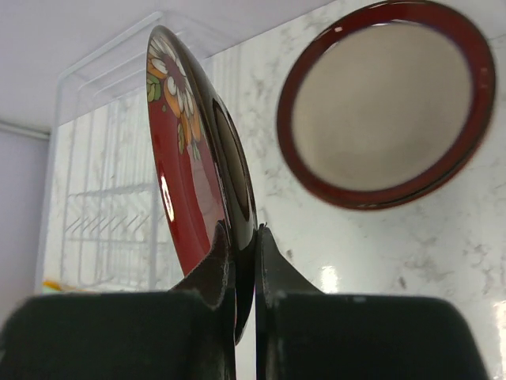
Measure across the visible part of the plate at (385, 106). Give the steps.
Actual size: about 20.1 cm
Edges: (278, 105), (492, 105)
Size in pixels = 492 - 278 = 214 px
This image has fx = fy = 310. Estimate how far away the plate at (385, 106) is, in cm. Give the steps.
Distance = focal length * actual size / size in pixels = 310 * 20.1 / 214 = 29.1 cm
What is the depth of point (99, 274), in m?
0.619
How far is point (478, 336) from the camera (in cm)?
26.7
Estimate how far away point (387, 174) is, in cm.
28.9
